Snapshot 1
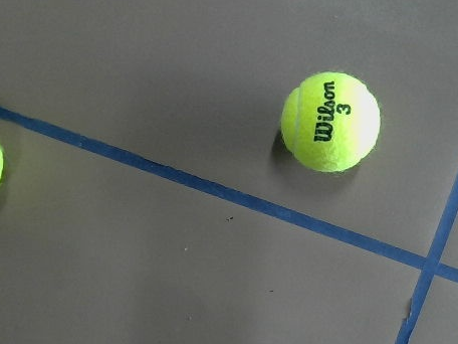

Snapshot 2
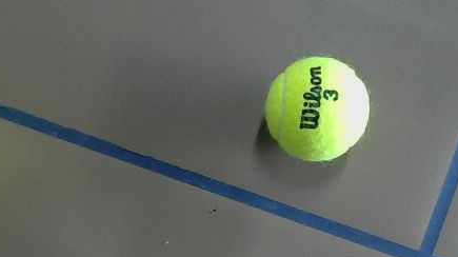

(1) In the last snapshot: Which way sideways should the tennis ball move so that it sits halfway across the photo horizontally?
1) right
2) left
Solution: 2)
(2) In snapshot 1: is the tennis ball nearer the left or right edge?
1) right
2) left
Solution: 1)
